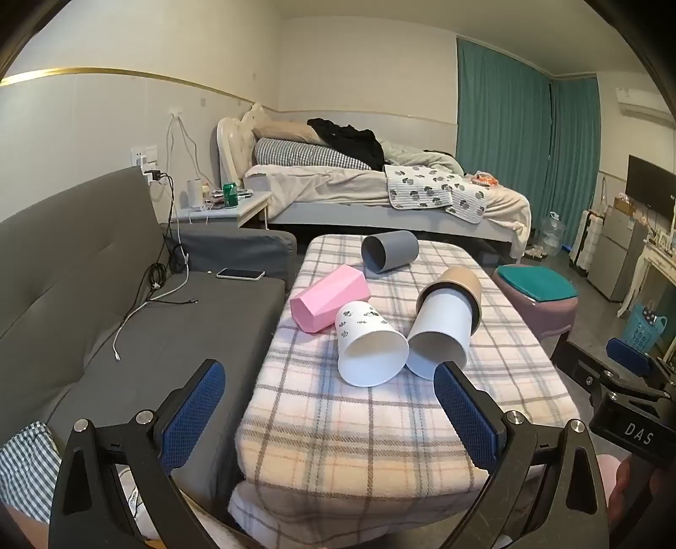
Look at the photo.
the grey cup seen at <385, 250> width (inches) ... 2.6
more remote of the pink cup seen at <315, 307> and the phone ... phone
